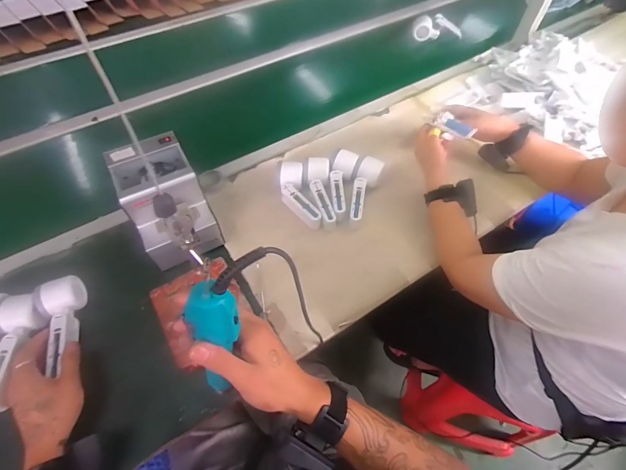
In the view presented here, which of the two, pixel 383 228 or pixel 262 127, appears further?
pixel 262 127

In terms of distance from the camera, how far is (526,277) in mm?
454

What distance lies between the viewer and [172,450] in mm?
601

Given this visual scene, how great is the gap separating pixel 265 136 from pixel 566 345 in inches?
37.92

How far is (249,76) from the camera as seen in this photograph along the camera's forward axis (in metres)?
1.020

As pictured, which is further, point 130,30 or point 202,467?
point 130,30

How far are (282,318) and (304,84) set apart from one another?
881 millimetres

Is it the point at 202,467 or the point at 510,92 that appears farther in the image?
the point at 510,92

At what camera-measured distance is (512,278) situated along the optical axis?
0.472 meters

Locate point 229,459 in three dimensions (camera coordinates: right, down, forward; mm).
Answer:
(-145, 390, 584)

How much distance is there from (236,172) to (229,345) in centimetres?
44.4

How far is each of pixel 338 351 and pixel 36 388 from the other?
81.9 cm

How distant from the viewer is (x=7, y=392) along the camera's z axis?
1.443 ft

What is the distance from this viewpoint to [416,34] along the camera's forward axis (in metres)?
1.001

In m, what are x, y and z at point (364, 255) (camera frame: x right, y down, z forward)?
(0.097, 0.039, 0.638)

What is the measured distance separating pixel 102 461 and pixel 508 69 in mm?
1127

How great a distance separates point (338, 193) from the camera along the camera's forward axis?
2.178ft

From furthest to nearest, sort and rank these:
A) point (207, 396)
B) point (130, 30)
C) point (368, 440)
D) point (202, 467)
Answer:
1. point (130, 30)
2. point (202, 467)
3. point (207, 396)
4. point (368, 440)

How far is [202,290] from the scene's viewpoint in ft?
0.946

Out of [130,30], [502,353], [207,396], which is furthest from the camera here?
[130,30]

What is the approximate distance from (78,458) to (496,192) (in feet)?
2.691

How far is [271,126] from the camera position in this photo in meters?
1.137

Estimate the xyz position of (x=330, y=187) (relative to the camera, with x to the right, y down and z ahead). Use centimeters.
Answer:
(3.5, -9.6, 67.2)
